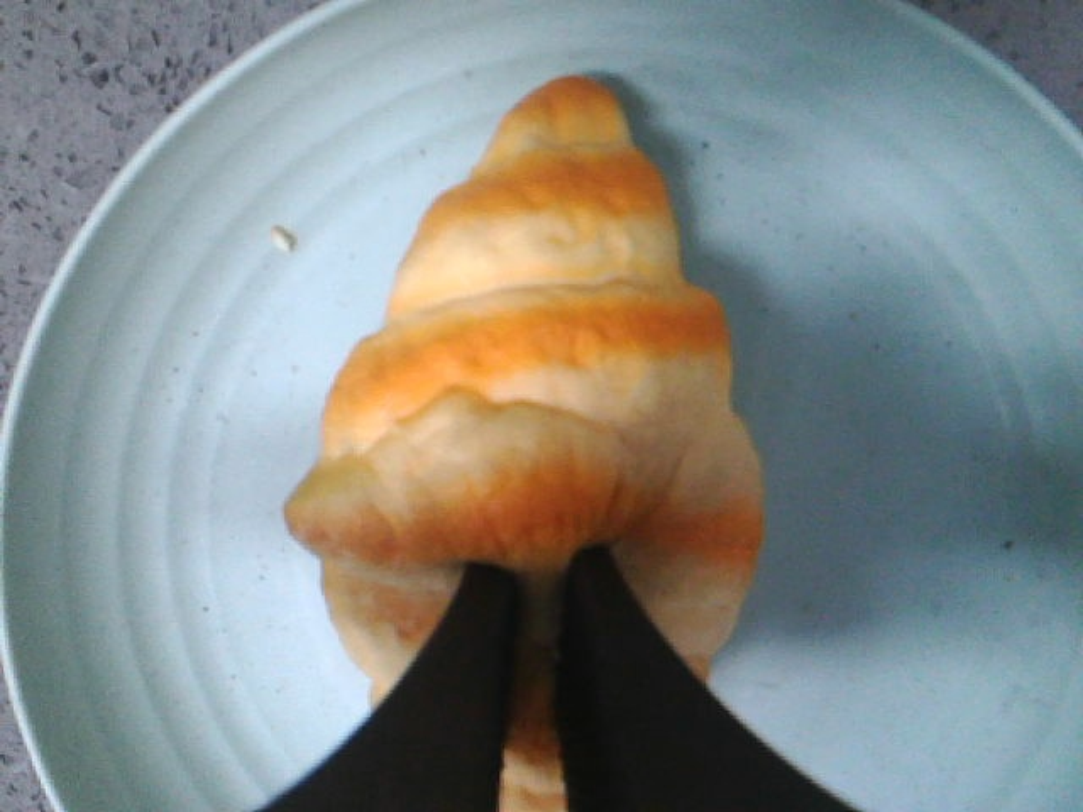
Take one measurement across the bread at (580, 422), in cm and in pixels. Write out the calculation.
True size ≈ 7.9 cm
Opposite edges: (367, 673), (697, 287)
Size in the image = √((697 - 367)² + (673 - 287)²) = 508 px
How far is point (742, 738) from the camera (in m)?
0.07
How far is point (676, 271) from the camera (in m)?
0.14
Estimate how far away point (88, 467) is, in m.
0.15
